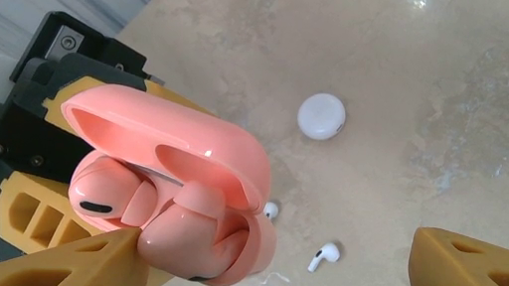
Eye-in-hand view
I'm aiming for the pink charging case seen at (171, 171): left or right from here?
Left, no doubt.

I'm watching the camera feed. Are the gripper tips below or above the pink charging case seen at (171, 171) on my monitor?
In the image, the gripper tips are below the pink charging case seen at (171, 171).

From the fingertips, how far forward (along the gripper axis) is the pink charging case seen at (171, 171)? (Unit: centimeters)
Approximately 1.0 centimeters.

